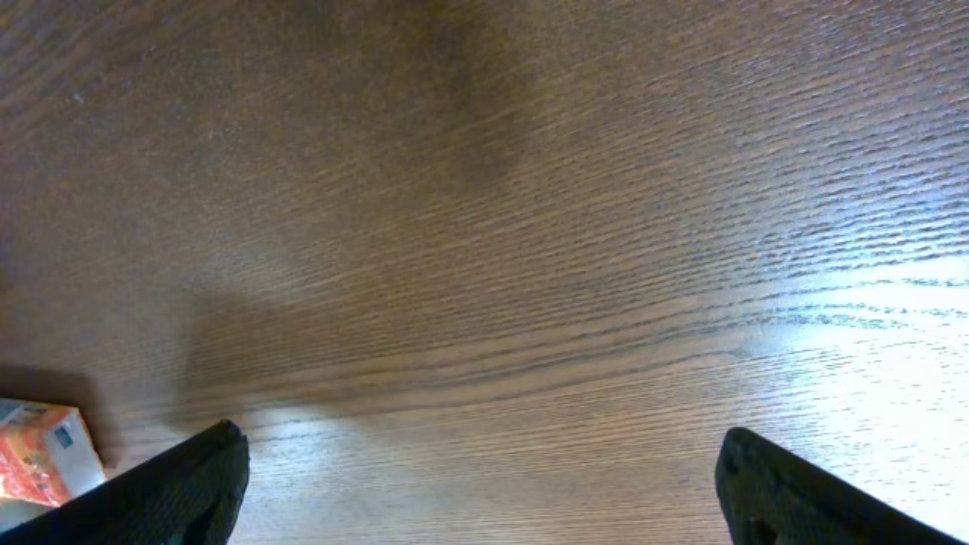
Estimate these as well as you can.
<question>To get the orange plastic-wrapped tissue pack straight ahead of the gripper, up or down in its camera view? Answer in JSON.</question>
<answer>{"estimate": "down"}</answer>
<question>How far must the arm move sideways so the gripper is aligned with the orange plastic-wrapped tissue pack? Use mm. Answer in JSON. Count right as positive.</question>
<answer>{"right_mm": -228}</answer>
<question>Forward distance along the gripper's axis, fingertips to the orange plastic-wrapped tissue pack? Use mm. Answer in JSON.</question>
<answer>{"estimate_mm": 118}</answer>
